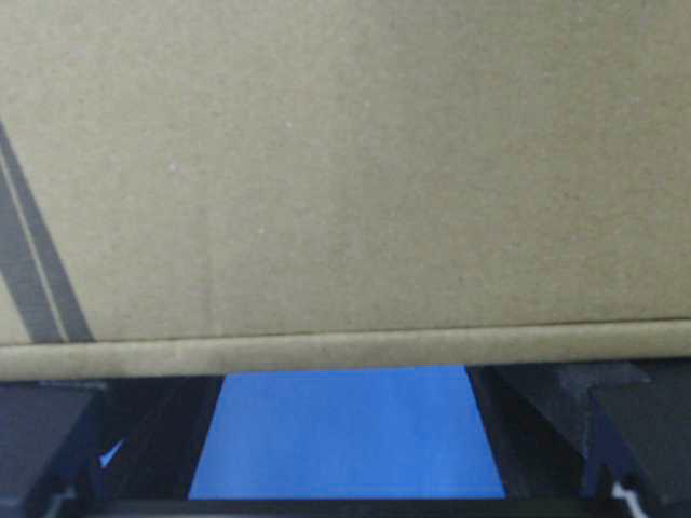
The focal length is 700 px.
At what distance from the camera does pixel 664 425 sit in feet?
0.258

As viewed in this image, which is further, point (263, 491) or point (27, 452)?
point (263, 491)

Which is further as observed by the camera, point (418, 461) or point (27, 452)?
point (418, 461)

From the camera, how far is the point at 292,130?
2.85 inches

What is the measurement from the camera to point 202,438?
0.426ft

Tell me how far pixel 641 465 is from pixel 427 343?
27 millimetres

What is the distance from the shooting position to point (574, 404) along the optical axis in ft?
0.289

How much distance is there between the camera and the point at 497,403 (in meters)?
0.127

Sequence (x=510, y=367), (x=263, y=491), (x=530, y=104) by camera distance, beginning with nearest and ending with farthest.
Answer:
(x=530, y=104) < (x=510, y=367) < (x=263, y=491)

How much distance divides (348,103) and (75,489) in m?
0.054

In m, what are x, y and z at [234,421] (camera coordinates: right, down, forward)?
(-0.046, 0.066, 0.304)

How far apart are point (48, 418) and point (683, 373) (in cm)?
7.7

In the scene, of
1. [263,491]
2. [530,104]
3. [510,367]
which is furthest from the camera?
[263,491]

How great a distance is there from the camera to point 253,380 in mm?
303

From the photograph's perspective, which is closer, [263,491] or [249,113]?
[249,113]

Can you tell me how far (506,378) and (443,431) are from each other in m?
0.198

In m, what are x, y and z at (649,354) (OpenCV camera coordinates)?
(0.038, 0.011, 0.086)

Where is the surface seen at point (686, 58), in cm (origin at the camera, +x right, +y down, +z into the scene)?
(3.4, -2.1, 7.0)

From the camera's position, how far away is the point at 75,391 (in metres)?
0.085

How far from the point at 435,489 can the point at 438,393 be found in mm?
45

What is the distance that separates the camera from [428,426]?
12.28 inches

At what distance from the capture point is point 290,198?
0.249 ft
